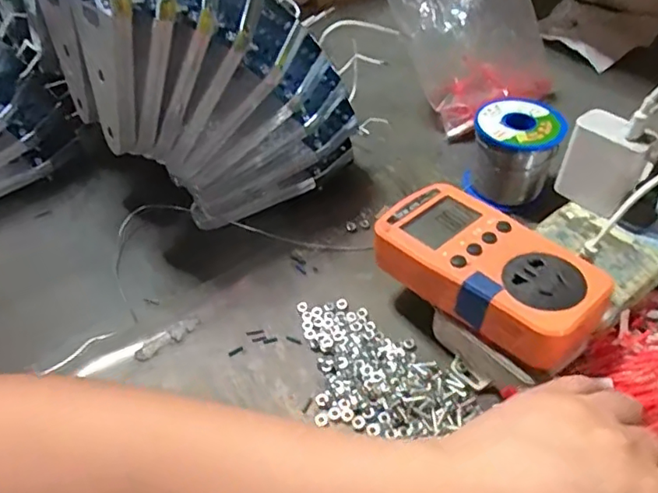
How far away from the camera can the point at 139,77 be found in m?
0.35

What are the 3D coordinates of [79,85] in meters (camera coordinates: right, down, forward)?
(-0.176, -0.114, 0.400)

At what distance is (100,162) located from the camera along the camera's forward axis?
489mm

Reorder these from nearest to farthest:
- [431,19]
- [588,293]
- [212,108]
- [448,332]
[588,293]
[448,332]
[212,108]
[431,19]

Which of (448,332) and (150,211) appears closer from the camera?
(448,332)

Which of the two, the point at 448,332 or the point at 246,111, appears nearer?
the point at 448,332

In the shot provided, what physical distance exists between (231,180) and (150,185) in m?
0.10

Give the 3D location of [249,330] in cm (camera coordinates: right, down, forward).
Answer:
(-5.1, 5.4, 36.5)

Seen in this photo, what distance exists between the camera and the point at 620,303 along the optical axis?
33.4 cm

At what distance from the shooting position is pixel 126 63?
0.34 metres

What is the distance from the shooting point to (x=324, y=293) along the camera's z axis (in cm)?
38.6

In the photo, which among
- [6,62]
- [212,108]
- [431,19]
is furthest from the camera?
[431,19]

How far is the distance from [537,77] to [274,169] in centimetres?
28.8

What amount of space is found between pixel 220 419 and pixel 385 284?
0.19 metres

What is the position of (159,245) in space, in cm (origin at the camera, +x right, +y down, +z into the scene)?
(-12.8, -0.1, 42.8)

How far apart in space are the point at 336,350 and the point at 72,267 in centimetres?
21.5

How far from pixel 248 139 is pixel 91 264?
0.15m

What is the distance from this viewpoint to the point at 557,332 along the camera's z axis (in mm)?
279

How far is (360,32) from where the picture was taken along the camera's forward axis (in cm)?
59.6

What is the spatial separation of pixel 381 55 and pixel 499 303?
15.61 inches

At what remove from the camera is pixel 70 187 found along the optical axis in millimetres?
473

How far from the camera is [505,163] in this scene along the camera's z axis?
0.42m

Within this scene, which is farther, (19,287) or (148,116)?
(19,287)
